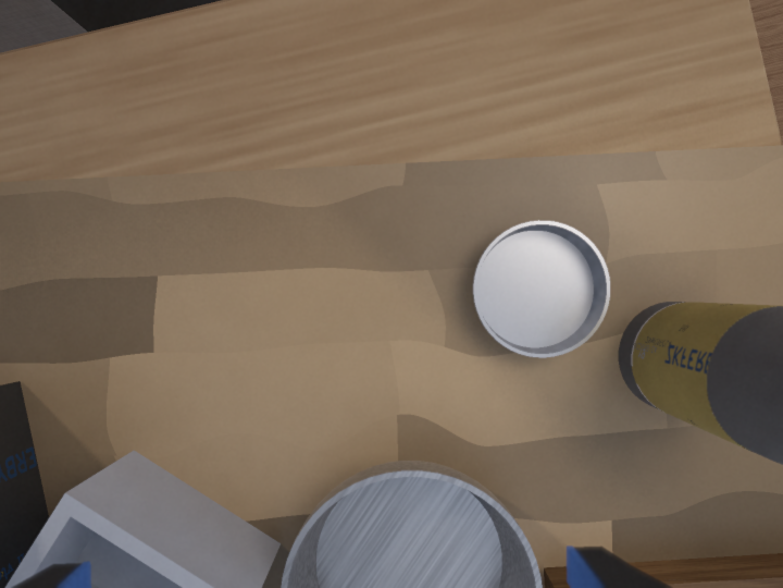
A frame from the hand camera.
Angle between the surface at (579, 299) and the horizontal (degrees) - 0°
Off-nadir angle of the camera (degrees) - 0°
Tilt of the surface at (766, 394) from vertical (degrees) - 23°
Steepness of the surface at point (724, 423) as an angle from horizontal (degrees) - 90°
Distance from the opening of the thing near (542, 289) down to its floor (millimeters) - 12 mm
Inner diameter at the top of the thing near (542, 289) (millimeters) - 53 mm
